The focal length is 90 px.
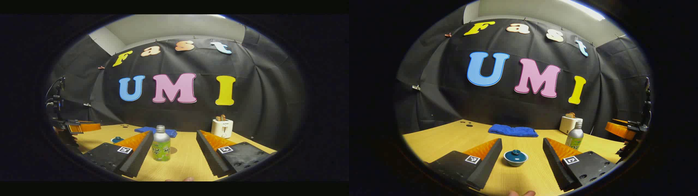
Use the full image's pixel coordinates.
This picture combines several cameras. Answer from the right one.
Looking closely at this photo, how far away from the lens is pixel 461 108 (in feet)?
2.047

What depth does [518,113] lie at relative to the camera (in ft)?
2.383

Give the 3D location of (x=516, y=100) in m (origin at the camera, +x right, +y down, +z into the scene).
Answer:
(-0.068, 0.009, 0.713)

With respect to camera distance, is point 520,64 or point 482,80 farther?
point 520,64

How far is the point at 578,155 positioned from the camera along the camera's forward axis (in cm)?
6.5

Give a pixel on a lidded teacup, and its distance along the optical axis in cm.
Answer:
(515,157), 21.4 cm

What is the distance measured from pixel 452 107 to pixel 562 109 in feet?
3.420

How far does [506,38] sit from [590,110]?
1.268 metres

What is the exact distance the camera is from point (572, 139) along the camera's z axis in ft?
0.795

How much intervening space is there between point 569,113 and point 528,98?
1.464ft

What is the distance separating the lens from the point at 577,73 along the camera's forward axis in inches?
30.40

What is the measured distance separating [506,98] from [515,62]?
1.125ft

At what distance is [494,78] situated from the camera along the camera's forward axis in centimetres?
64.5

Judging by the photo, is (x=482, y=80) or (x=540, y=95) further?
(x=540, y=95)

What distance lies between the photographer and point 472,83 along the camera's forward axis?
0.610 m

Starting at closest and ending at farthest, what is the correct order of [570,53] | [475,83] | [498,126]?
[475,83] < [498,126] < [570,53]

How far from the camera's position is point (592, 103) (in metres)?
0.822

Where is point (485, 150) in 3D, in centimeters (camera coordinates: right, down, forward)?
(-5.4, 7.9, 9.3)
